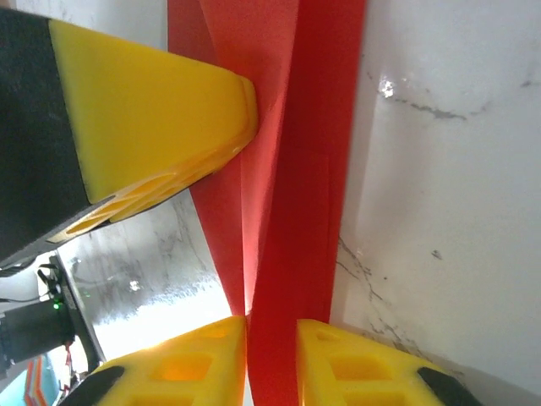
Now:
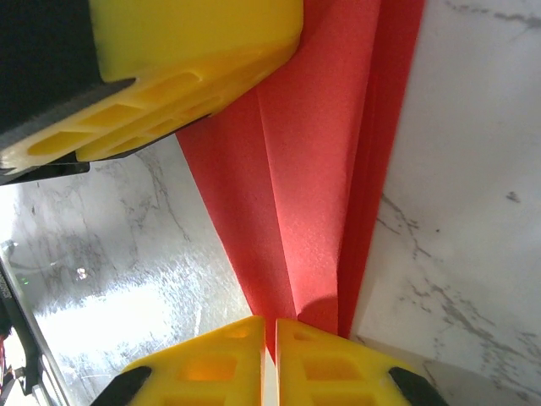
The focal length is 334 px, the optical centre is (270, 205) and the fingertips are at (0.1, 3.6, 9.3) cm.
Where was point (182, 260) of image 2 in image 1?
[201, 287]
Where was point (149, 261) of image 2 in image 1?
[177, 286]
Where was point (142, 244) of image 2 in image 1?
[171, 271]
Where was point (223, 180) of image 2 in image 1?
[220, 224]
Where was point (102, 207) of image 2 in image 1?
[141, 237]
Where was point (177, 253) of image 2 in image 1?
[198, 281]
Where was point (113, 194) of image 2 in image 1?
[149, 227]
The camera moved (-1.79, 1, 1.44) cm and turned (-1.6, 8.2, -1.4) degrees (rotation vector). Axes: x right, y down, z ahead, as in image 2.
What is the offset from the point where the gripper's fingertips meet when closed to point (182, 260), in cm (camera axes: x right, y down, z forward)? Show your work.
Same point in image 1: (201, 287)
Lens distortion: small
Without the rotation = (201, 287) rotated by (1.6, -8.2, 1.4) degrees = (148, 278)
Parallax in x = 148 - 182 = -34 px
Pixels from centre = 148 - 270 = -122 px
Depth = (focal length * move right - pixels from centre * move ahead) / parallax = (334 * (-1.79) - (-122) * 1.44) / (-34) = (-597.86 - (-175.68)) / (-34) = -422.18 / (-34) = 12.4 cm
Right of the camera = (x - centre x) * depth / focal length = (182 - 270) * 12.4 / 334 = -3.3 cm
Down from the camera = (y - centre y) * depth / focal length = (260 - 205) * 12.4 / 334 = 2.0 cm
Offset = (right, down, depth) - fingertips = (-3.3, 2.0, 12.4) - (0.1, 3.6, 9.3) = (-3.4, -1.6, 3.1) cm
Between the fingers? no
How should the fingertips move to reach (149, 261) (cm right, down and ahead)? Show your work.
Same point in image 1: (177, 286)
Lens distortion: small
Without the rotation = (177, 286) rotated by (1.6, -8.2, 1.4) degrees = (122, 277)
Parallax in x = 122 - 149 = -27 px
Pixels from centre = 122 - 270 = -148 px
Depth = (focal length * move right - pixels from centre * move ahead) / parallax = (334 * (-1.79) - (-148) * 1.44) / (-27) = (-597.86 - (-213.12)) / (-27) = -384.74 / (-27) = 14.2 cm
Right of the camera = (x - centre x) * depth / focal length = (149 - 270) * 14.2 / 334 = -5.1 cm
Down from the camera = (y - centre y) * depth / focal length = (261 - 205) * 14.2 / 334 = 2.4 cm
Offset = (right, down, depth) - fingertips = (-5.1, 2.4, 14.2) - (0.1, 3.6, 9.3) = (-5.2, -1.2, 4.9) cm
Between the fingers? no
